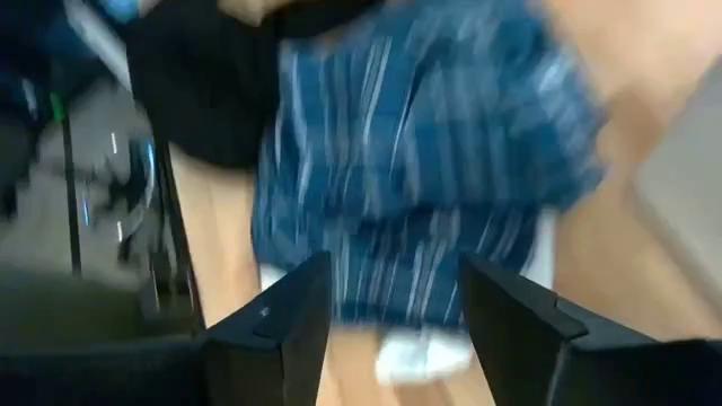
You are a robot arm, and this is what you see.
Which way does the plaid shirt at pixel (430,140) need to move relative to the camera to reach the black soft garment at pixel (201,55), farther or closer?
farther
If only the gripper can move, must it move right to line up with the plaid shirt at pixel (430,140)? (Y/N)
Y
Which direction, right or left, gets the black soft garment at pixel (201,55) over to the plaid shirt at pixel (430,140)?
right
